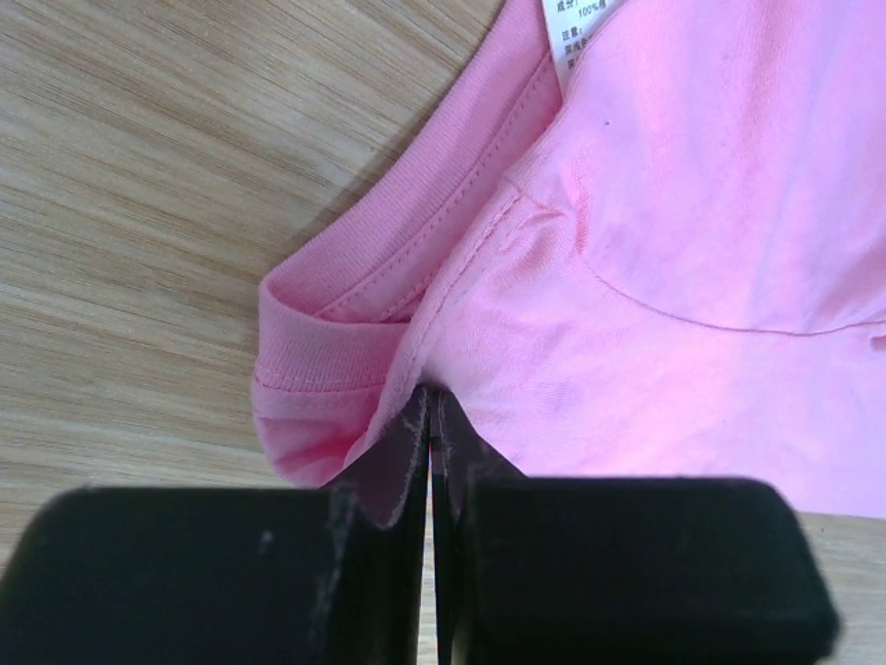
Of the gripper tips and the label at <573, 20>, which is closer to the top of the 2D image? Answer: The label at <573, 20>
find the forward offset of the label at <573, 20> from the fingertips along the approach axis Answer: Approximately 4.9 centimeters
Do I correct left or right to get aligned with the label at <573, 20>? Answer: Right
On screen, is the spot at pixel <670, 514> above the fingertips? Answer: No
